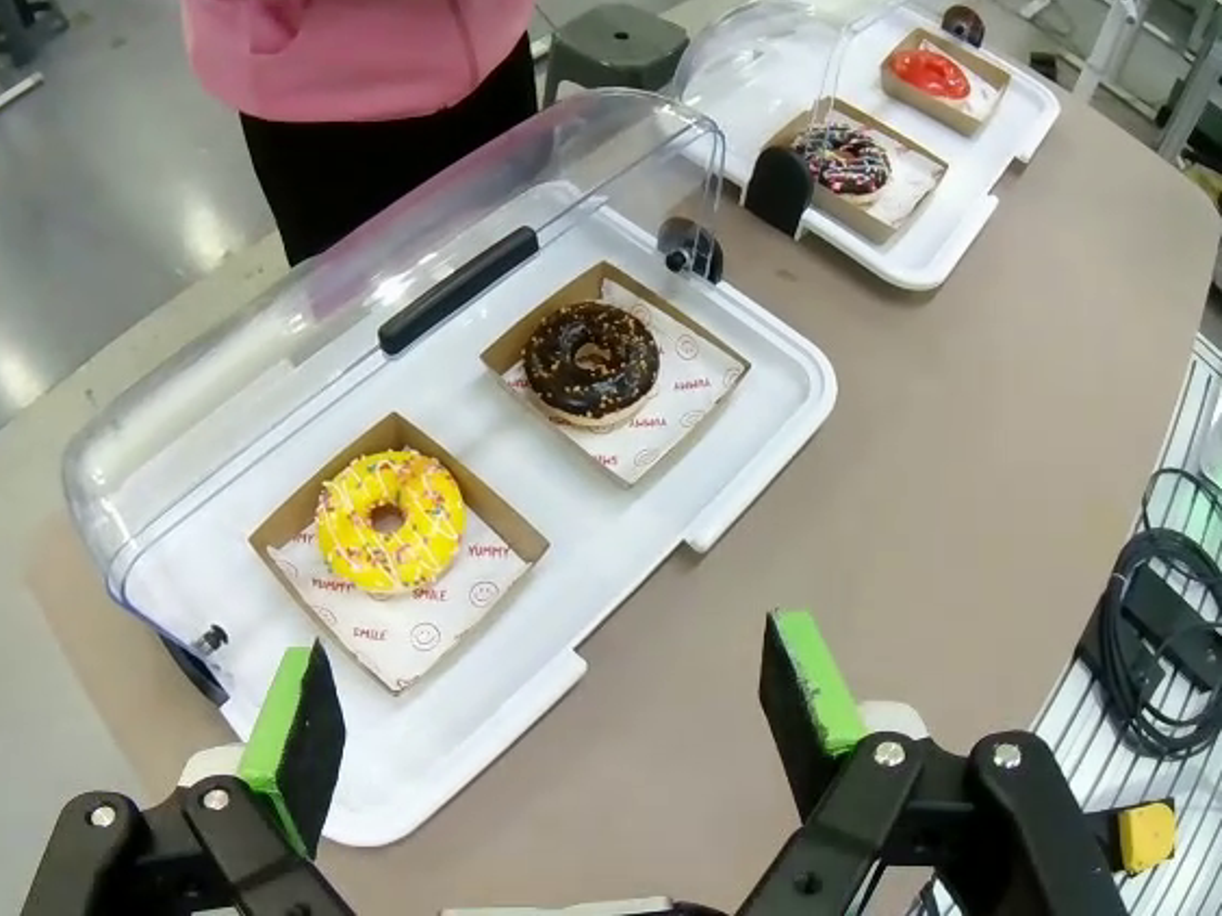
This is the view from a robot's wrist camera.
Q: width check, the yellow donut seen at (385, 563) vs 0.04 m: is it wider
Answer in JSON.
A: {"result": true}
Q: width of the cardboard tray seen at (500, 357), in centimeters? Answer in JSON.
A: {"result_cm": 14.5}
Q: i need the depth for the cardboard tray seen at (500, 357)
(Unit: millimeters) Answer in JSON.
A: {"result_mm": 547}
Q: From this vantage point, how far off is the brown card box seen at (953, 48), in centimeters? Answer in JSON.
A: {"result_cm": 76.7}
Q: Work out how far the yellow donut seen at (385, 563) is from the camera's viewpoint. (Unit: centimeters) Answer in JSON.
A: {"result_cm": 45.9}
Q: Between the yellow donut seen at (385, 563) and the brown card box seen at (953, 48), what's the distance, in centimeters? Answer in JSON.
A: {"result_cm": 84.5}
